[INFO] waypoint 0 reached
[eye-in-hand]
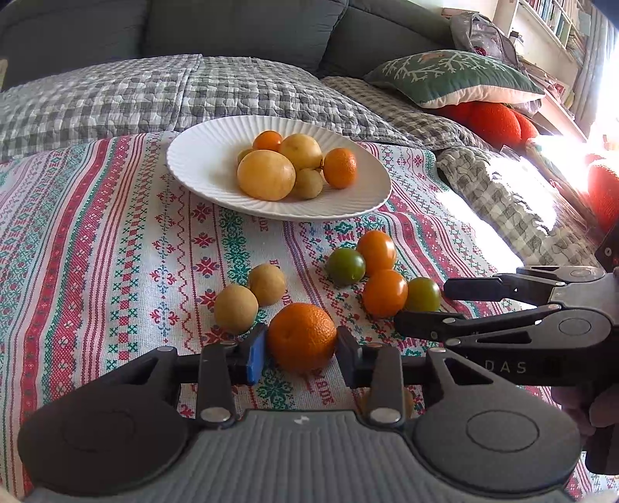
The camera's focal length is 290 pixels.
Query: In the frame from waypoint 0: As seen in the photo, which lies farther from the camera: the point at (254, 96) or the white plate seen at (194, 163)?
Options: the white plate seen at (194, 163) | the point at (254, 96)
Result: the point at (254, 96)
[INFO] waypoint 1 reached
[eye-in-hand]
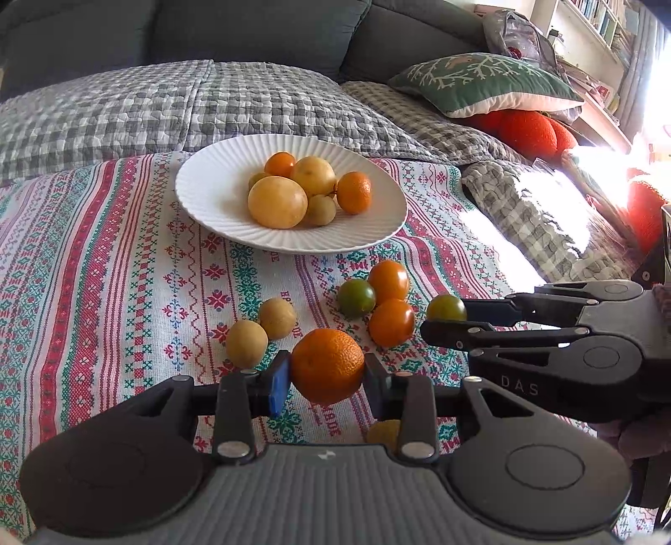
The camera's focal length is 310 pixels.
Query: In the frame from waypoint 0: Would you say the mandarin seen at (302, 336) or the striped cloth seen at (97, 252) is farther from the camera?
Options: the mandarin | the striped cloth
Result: the striped cloth
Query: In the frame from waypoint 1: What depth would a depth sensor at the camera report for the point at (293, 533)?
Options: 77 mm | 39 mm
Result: 39 mm
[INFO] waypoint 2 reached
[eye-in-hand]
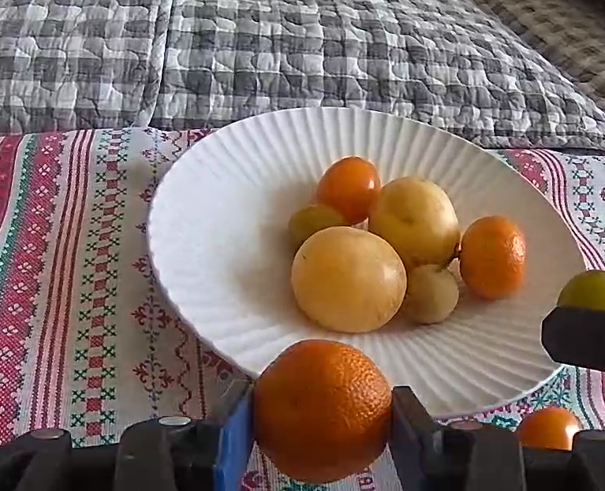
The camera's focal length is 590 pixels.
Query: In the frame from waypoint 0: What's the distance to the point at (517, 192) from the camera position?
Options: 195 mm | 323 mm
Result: 323 mm
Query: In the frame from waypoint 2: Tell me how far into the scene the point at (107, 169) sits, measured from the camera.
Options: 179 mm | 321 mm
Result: 321 mm
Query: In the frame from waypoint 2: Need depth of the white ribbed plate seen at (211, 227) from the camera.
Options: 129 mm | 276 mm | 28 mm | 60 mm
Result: 276 mm
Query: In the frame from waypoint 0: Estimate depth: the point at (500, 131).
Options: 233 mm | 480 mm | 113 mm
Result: 480 mm
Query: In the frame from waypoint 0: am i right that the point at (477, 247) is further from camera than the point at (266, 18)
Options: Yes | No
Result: No
